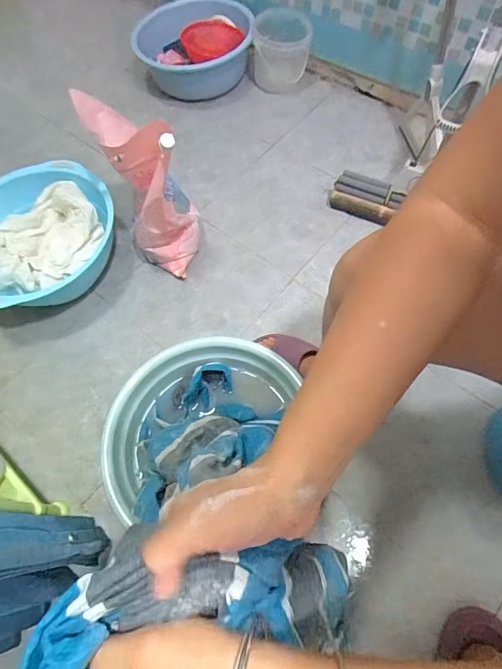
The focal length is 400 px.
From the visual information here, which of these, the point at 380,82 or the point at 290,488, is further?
the point at 380,82

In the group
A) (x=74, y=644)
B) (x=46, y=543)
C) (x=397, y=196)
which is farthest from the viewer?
(x=397, y=196)

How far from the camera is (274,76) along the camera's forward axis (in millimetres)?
1161

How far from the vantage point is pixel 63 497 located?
71.0 cm

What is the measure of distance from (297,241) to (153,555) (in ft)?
2.695

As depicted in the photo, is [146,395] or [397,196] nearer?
[146,395]

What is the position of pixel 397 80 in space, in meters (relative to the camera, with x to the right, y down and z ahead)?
(0.394, -0.681, 1.068)

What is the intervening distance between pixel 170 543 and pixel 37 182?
0.950 metres

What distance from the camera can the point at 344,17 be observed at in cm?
105.5

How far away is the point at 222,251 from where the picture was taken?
0.932 m

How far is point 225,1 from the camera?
1.239m

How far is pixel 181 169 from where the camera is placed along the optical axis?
105.1 cm

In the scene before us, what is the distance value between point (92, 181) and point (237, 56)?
0.570 metres

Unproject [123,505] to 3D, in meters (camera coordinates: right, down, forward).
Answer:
(-0.187, 0.250, 0.582)

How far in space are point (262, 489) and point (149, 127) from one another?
2.130 feet

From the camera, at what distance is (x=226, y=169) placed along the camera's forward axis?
1064 millimetres

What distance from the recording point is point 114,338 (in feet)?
2.747

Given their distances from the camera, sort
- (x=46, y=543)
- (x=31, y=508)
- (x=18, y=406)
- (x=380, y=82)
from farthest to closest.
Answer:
(x=380, y=82), (x=18, y=406), (x=31, y=508), (x=46, y=543)

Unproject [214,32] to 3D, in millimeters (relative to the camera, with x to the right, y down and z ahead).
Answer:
(-109, -901, 1186)

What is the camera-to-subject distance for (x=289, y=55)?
1152 millimetres

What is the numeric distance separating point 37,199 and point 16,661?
2.955 feet

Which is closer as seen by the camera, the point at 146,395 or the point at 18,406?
the point at 146,395

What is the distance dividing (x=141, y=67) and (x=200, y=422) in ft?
3.963
